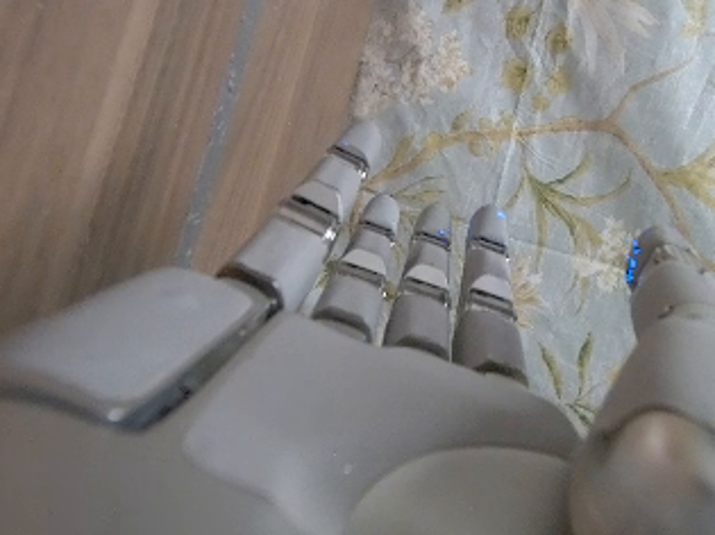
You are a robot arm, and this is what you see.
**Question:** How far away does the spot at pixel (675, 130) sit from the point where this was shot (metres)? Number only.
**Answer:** 0.455

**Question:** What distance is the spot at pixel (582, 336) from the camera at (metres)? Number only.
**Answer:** 0.507

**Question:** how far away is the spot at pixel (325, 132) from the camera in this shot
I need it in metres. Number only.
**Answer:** 0.463

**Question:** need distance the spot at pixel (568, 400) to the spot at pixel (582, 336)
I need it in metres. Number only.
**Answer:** 0.065

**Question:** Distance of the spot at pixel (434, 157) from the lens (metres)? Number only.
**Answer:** 0.504

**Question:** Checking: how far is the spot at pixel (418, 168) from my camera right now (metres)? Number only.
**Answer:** 0.507

